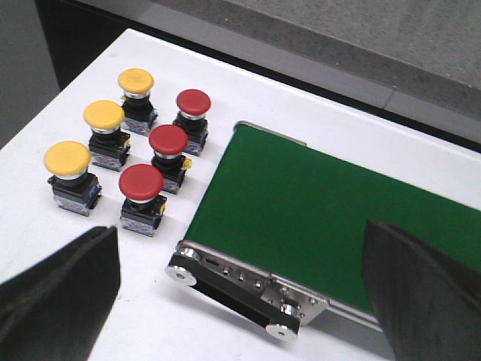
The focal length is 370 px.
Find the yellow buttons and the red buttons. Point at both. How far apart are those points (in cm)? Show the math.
Yellow buttons: at (104, 116), depth ≈ 36.3 cm
Red buttons: at (169, 140), depth ≈ 35.9 cm
Difference across the image ≈ 6.9 cm
Depth difference = 36.3 - 35.9 = 0.4 cm
Distance = sqrt(difference across the image^2 + depth difference^2) = sqrt(6.9^2 + 0.4^2) = 6.9 cm
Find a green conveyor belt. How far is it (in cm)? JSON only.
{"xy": [316, 218], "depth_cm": 34.1}
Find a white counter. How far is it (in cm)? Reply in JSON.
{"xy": [189, 317], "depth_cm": 33.5}
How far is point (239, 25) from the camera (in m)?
0.523
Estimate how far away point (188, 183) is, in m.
0.421
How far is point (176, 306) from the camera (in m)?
0.338
